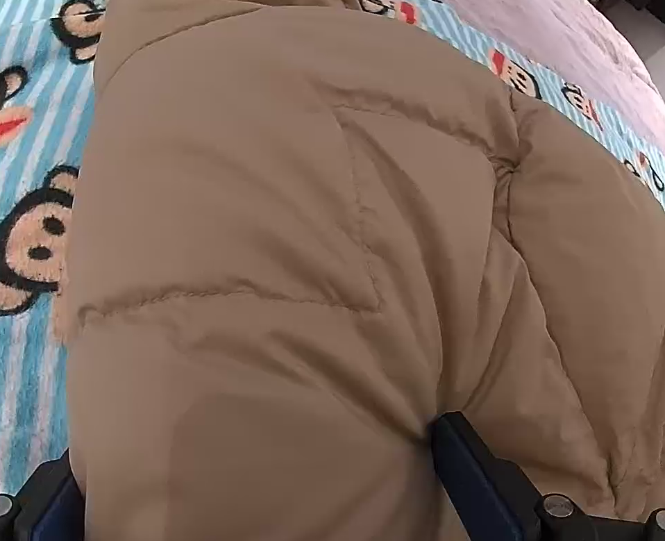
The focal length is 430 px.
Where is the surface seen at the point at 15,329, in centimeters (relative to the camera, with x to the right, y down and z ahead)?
(-12.8, 2.2, 13.9)

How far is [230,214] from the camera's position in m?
0.087

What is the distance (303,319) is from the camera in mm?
86

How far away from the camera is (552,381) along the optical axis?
111mm

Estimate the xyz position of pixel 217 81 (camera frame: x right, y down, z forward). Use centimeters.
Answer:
(-2.7, -4.8, 9.8)

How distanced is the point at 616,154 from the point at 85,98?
52.6 cm

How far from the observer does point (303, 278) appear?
8.9cm

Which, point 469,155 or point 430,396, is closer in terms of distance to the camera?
point 430,396

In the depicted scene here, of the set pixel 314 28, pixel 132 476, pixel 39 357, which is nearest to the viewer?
pixel 132 476

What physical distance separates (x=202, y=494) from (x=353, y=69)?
0.108m

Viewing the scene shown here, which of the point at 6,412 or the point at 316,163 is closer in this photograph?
the point at 316,163

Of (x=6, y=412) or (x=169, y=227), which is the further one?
(x=6, y=412)

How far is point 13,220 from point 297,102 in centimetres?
14.8

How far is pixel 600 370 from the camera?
111 millimetres

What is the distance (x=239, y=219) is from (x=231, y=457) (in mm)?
48

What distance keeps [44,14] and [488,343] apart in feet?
1.003

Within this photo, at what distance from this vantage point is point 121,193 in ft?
0.299

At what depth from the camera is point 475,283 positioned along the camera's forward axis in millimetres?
111

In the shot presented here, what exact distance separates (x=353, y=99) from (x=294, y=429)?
0.081 metres

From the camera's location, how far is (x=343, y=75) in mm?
107

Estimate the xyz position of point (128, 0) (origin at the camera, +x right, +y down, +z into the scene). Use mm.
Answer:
(-70, -102, 122)

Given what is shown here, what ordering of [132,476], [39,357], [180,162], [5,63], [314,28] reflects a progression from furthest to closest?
[5,63] > [39,357] > [314,28] > [180,162] > [132,476]

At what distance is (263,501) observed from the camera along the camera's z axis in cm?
7.2
